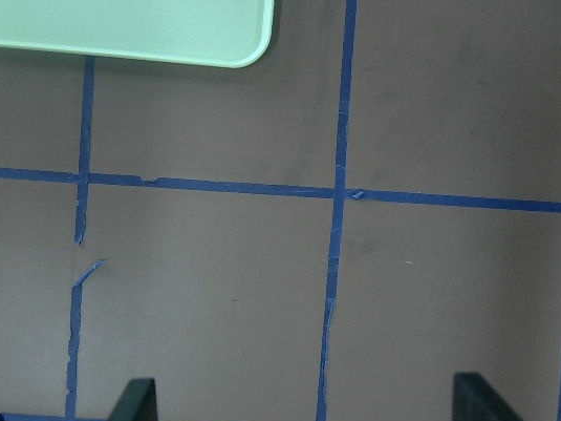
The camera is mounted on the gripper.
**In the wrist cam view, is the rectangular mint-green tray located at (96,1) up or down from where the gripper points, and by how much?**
22.2 cm up.

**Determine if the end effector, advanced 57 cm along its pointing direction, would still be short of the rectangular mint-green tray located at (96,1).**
No.

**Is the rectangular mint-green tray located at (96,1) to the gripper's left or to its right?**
Left.

